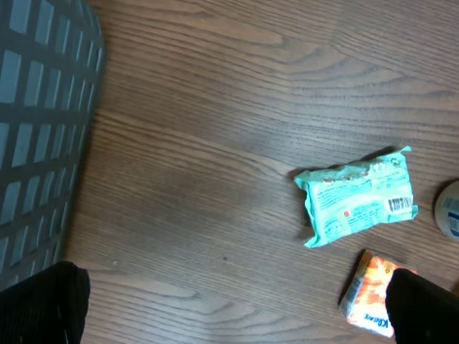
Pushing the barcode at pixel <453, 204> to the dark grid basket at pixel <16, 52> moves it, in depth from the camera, closer
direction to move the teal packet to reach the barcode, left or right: right
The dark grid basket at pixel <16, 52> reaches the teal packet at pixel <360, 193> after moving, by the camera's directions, 9.2 inches right, 3.3 inches down and 6.0 inches forward.
